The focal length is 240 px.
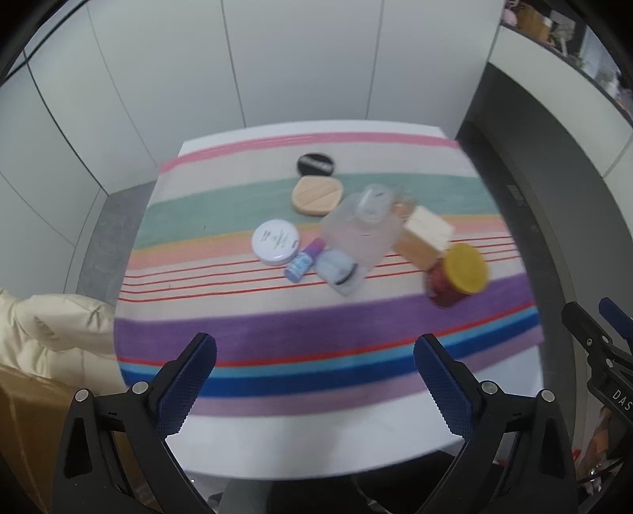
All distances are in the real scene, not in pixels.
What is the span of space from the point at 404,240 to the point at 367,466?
0.253 m

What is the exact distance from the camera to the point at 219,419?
0.676ft

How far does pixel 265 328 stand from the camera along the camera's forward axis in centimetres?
24.8

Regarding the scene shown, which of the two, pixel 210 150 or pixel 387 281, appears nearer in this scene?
pixel 387 281

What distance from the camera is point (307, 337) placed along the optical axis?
245 mm

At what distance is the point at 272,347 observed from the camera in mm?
241

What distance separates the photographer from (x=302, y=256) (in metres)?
0.266

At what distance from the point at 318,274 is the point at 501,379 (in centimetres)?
27.5

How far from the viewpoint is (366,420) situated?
0.209m

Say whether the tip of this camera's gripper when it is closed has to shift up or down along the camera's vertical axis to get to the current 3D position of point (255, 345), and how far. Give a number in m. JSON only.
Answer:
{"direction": "down", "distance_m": 0.047}

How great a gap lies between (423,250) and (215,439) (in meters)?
0.308

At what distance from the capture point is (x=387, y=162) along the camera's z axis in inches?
13.98

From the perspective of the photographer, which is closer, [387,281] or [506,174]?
[387,281]

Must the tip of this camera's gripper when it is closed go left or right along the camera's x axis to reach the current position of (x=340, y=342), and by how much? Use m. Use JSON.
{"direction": "right", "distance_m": 0.027}

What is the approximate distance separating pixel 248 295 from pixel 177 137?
2.960 ft

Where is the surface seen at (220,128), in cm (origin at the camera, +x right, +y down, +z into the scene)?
(-36.4, -54.1, 78.6)

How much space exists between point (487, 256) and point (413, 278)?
5.34 inches

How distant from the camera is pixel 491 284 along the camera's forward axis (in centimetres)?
26.9

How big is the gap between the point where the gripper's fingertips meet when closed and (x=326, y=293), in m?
0.136

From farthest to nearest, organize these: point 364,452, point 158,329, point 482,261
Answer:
point 158,329 > point 482,261 > point 364,452

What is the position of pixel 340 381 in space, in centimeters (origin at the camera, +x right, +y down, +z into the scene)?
(2.6, 11.5, 22.7)

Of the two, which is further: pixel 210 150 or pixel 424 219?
pixel 210 150

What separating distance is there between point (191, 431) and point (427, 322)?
0.961 feet

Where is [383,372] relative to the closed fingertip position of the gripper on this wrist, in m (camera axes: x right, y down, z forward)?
(0.072, 0.074, 0.099)

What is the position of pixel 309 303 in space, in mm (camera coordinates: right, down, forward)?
(-5, 39, 261)

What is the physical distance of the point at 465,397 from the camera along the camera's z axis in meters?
0.062

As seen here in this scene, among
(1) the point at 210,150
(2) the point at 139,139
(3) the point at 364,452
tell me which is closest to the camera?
(3) the point at 364,452
